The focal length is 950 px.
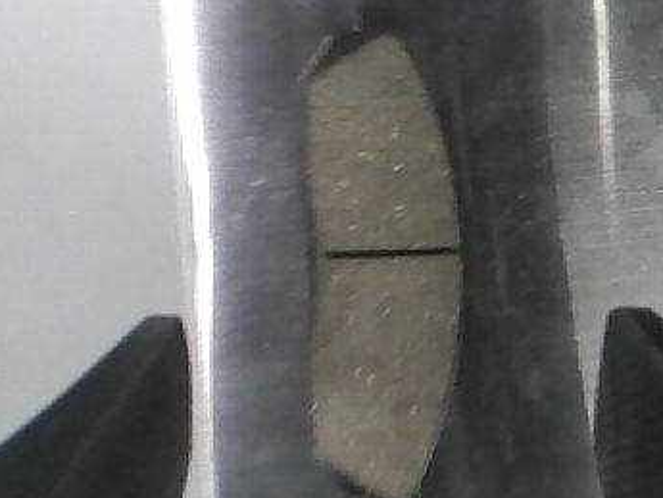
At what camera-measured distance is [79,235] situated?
3.026ft

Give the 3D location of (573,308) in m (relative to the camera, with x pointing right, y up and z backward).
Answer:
(0.056, -0.014, -0.218)

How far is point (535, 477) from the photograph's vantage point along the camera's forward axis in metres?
0.222

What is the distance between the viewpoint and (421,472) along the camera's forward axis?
0.214 m

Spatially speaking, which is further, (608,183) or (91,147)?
(91,147)

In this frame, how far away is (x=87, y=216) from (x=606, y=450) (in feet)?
2.786

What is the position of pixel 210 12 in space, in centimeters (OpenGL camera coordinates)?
(-2.8, 5.5, -22.0)

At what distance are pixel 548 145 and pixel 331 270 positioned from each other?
2.27 inches

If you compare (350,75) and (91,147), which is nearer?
(350,75)

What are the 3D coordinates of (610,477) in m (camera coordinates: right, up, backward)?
(0.033, -0.027, -0.113)

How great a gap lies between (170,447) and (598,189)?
0.136 metres

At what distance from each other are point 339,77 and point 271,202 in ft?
0.109

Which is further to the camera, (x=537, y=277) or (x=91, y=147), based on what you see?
(x=91, y=147)

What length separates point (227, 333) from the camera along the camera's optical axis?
226mm

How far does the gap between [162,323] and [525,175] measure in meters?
0.124

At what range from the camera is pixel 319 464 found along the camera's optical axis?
0.226 m

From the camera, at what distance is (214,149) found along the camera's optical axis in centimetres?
22.3

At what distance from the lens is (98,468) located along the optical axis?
0.087 m

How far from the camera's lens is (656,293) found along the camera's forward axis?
21.6 centimetres

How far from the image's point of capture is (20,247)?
93.4cm
